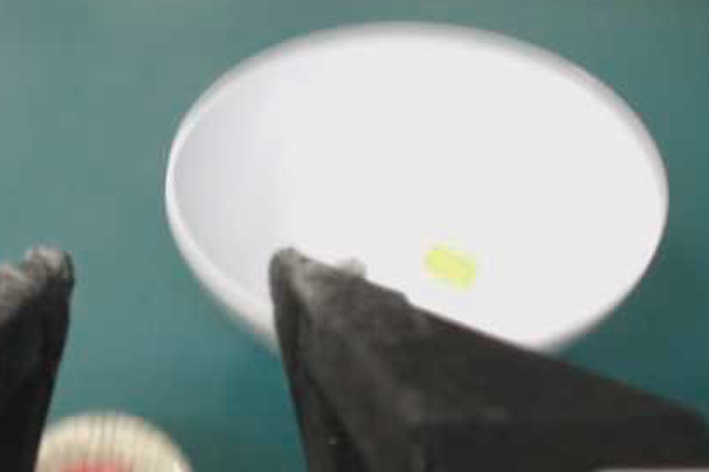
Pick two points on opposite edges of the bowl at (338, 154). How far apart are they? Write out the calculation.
True span ≈ 15.4 cm
Edges: (166, 176), (668, 192)
Span in the image = sqrt((668 - 166)^2 + (192 - 176)^2) = 502 px
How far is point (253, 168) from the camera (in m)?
0.400
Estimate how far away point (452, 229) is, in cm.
40.7
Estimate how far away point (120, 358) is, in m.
0.390
